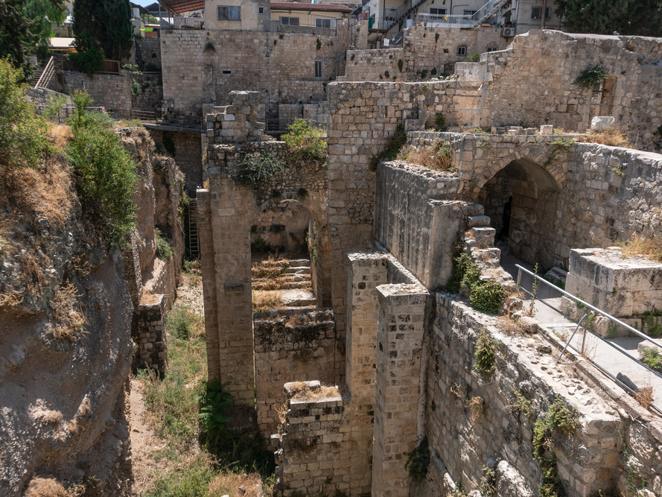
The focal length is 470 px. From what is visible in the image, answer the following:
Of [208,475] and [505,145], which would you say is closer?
[505,145]

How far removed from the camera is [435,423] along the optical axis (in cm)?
699

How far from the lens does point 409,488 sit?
7728 millimetres

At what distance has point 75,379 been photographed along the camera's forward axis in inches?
262

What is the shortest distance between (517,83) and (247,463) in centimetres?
1103

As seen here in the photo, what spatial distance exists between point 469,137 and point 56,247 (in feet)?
21.2

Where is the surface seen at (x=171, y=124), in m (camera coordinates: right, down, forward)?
(-9.09, -7.05, 26.38)

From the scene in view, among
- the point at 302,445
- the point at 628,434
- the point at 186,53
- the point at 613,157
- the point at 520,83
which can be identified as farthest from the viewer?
the point at 186,53

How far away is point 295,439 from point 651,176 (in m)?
7.12

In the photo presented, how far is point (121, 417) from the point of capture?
876cm

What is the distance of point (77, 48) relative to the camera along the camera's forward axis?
999 inches

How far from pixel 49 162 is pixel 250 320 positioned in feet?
20.2

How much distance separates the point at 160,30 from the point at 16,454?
87.8ft

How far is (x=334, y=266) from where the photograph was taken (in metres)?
11.3

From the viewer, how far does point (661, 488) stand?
141 inches

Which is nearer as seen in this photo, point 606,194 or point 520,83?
point 606,194

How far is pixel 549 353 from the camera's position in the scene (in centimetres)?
501

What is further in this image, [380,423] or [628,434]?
[380,423]

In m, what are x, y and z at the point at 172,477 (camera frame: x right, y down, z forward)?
(-3.24, 4.68, 9.43)

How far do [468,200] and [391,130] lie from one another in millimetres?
2878

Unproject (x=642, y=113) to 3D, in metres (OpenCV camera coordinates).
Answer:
(8.25, -3.58, 12.67)

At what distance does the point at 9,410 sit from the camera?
5.26 metres

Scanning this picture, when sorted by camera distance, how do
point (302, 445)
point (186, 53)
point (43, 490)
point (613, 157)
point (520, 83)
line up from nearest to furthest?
point (43, 490)
point (613, 157)
point (302, 445)
point (520, 83)
point (186, 53)
